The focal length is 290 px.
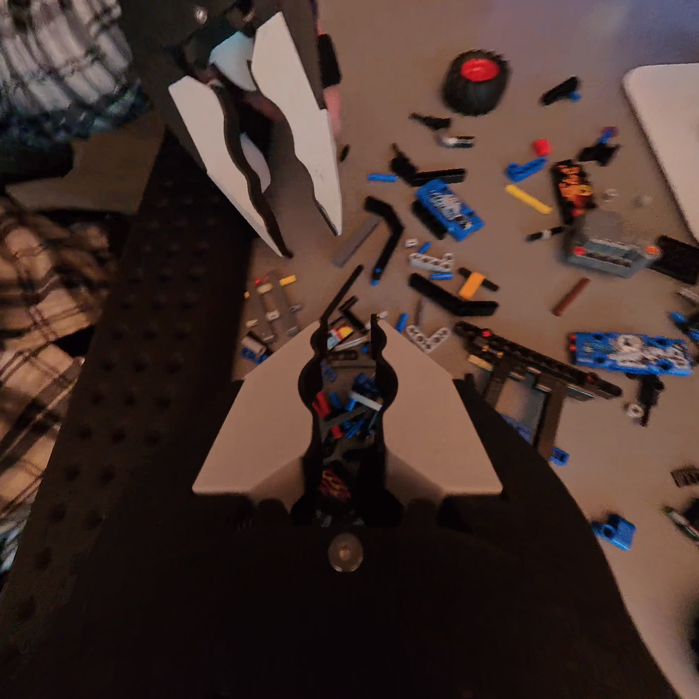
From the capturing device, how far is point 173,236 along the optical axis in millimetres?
218

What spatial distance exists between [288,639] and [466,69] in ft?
1.289

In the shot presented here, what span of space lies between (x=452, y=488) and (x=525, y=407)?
156 millimetres

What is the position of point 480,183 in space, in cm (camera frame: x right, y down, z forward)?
(11.2, -14.2, 25.1)

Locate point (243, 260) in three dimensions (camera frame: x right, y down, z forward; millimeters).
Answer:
(-79, -66, 218)

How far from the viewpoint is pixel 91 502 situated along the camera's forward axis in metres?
0.162

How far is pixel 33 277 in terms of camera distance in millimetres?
229

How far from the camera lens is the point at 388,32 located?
12.79 inches

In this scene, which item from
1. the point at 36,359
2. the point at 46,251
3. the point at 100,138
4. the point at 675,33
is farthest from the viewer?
the point at 100,138

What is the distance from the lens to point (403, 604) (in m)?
0.044

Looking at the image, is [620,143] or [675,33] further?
[675,33]

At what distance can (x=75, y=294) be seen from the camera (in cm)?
23.5

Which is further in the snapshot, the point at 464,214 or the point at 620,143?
the point at 620,143

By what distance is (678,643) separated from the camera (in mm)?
148

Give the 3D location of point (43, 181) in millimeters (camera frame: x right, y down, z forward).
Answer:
(-1335, -734, 1278)

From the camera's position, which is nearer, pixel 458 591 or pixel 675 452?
pixel 458 591

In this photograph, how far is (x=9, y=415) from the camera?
0.204 m

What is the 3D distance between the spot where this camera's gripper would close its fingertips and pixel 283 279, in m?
0.096

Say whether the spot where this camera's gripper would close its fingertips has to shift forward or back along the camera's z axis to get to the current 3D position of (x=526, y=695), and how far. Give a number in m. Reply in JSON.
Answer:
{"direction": "back", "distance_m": 0.116}

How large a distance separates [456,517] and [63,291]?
0.311m

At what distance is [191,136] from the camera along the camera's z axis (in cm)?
16.9

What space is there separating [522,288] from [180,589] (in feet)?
0.803

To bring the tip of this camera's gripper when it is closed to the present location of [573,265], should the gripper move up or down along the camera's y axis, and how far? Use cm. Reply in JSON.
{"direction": "up", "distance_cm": 4.9}

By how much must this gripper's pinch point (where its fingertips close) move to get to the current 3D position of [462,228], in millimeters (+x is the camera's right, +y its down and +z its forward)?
(87, -79, 73)

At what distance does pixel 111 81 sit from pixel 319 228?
0.198 metres

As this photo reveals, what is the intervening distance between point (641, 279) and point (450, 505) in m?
0.259

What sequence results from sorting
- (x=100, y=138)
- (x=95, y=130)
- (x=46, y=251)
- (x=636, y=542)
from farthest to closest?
1. (x=100, y=138)
2. (x=95, y=130)
3. (x=46, y=251)
4. (x=636, y=542)
